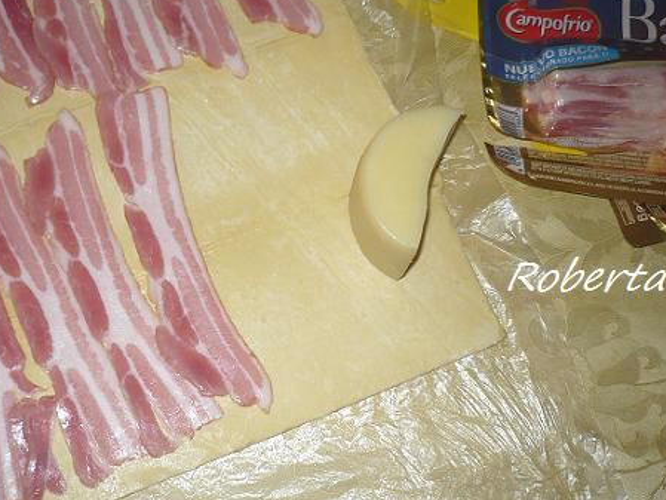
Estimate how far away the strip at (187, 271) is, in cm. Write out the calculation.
Edges: (126, 92), (239, 405)
Real size ≈ 20.8 cm
Size in pixels = √((239 - 126)² + (405 - 92)²) = 333 px
Focal length ≈ 950 px
Distance = focal length · real size / size in pixels = 950 · 20.8 / 333 = 59.3 cm
